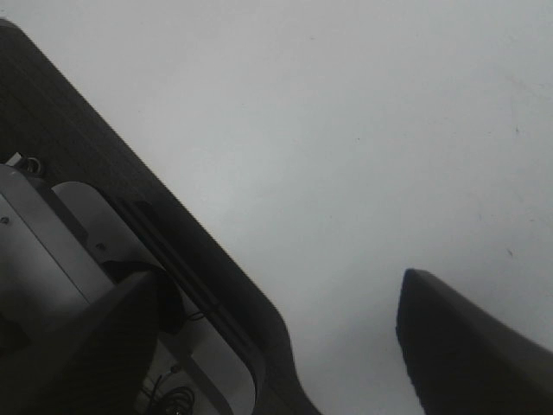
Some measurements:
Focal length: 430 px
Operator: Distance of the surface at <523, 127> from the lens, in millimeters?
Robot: 293 millimeters.
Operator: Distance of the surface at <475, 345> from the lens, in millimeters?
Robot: 81 millimeters.
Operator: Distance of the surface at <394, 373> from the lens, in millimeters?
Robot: 282 millimeters.
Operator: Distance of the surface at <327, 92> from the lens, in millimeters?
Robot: 312 millimeters.
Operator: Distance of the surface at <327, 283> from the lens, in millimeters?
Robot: 295 millimeters.
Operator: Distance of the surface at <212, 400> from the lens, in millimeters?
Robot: 538 millimeters.
